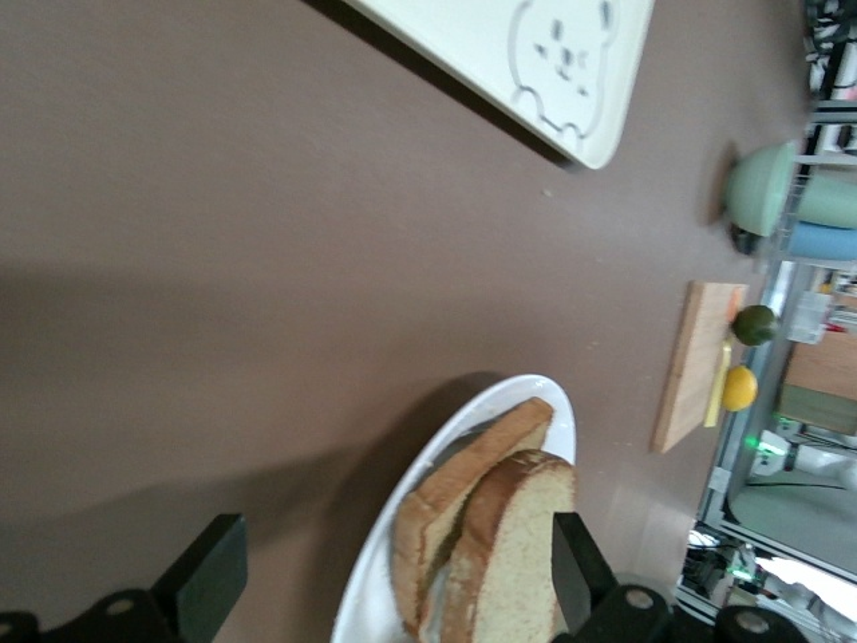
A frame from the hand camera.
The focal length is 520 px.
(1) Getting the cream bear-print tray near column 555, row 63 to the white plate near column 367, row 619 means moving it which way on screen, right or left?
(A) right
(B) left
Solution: (B) left
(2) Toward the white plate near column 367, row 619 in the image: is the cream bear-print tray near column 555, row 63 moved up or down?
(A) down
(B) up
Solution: (A) down
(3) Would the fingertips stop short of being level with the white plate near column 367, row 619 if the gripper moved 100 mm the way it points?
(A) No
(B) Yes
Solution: (A) No
